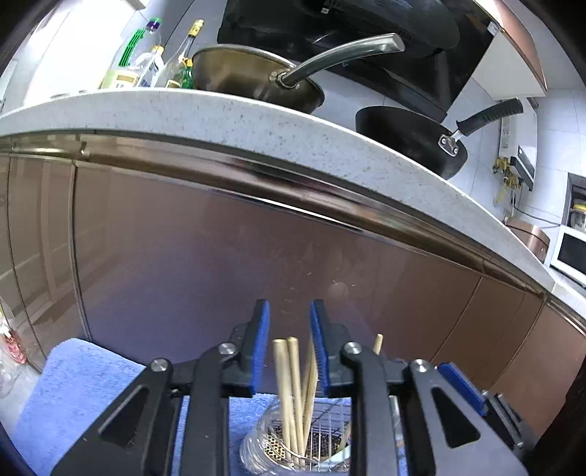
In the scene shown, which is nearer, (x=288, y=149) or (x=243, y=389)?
(x=243, y=389)

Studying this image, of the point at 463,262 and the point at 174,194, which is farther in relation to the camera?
the point at 463,262

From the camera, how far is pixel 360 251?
0.21 meters

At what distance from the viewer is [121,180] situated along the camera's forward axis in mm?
168

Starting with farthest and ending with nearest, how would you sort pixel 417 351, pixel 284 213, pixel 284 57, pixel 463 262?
pixel 284 57 > pixel 417 351 > pixel 463 262 > pixel 284 213

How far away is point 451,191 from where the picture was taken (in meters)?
0.19

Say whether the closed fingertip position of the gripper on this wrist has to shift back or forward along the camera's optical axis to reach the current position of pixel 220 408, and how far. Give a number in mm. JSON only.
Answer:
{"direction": "back", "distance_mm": 78}

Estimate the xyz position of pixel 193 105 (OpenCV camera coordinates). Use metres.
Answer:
(-0.081, -0.118, 0.149)

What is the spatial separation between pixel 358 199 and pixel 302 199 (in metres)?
0.05

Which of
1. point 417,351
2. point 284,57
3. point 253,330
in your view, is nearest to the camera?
point 253,330

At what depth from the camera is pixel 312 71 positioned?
10.65 inches

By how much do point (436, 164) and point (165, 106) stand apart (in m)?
0.50

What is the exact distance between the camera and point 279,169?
0.18 meters

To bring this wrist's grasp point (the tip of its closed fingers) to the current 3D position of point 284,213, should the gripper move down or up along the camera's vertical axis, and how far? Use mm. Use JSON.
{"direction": "up", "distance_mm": 64}

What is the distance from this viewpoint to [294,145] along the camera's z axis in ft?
0.56

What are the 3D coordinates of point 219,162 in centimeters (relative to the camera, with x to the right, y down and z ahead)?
(-5.9, -7.1, 17.4)

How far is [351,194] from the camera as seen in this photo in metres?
0.19

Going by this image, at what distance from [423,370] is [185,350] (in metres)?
0.27

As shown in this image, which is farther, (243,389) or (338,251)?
(338,251)

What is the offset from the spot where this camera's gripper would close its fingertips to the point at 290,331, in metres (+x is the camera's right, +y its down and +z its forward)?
(0.002, 0.060, 0.108)

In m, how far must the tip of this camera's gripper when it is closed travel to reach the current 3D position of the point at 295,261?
0.08

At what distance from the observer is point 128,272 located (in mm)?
200

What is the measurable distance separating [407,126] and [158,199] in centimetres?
45.6

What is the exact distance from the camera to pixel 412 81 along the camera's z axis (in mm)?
544

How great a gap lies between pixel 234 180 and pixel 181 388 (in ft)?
0.52

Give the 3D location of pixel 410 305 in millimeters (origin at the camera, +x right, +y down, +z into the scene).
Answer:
(151, 74, 246)

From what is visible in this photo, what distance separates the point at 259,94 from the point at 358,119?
0.821 ft
